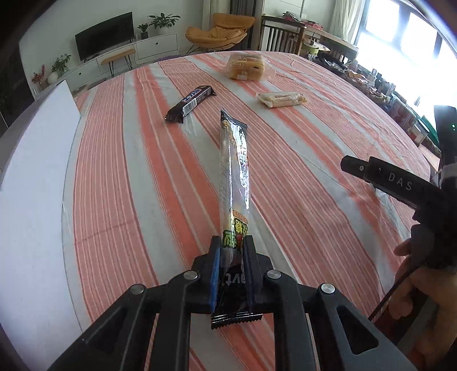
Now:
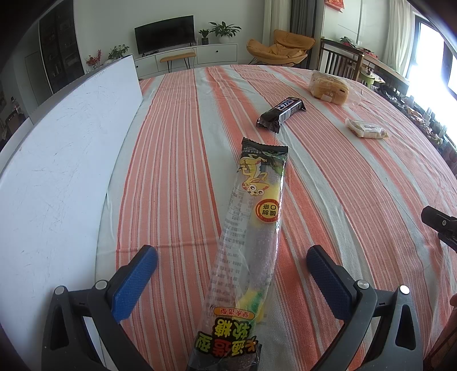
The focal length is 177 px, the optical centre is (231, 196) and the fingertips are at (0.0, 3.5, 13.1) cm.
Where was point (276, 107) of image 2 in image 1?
[182, 100]
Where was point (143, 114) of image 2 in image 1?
[81, 131]
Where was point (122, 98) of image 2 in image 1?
[61, 124]
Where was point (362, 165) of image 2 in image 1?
[266, 133]
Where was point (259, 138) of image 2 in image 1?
[167, 132]
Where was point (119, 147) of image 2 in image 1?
[66, 165]
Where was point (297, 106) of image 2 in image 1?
[205, 93]
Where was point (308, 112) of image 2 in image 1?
[219, 95]
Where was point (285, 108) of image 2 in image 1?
[190, 98]
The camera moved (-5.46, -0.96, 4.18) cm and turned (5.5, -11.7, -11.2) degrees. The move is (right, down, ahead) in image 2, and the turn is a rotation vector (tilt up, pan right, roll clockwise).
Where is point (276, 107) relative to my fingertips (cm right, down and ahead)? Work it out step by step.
In image 1: (182, 100)
Lens distortion: too large to triangulate
Depth by eye ≈ 20.0 cm
Right of the camera ≈ 5.8 cm
Down from the camera ≈ -11.4 cm
From the fingertips = (right, down, depth) − fingertips = (5.8, -11.4, 20.0) − (0.0, 3.5, 13.1) = (5.8, -14.9, 6.9) cm
Between the fingers? no
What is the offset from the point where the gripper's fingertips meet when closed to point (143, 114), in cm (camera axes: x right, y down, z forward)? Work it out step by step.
In image 1: (81, 131)
Lens distortion: too large to triangulate
Depth by eye ≈ 23.4 cm
Right of the camera ≈ -14.0 cm
Down from the camera ≈ -13.1 cm
From the fingertips = (right, down, depth) − fingertips = (-14.0, -13.1, 23.4) − (0.0, 3.5, 13.1) = (-14.0, -16.6, 10.3) cm
Between the fingers? no
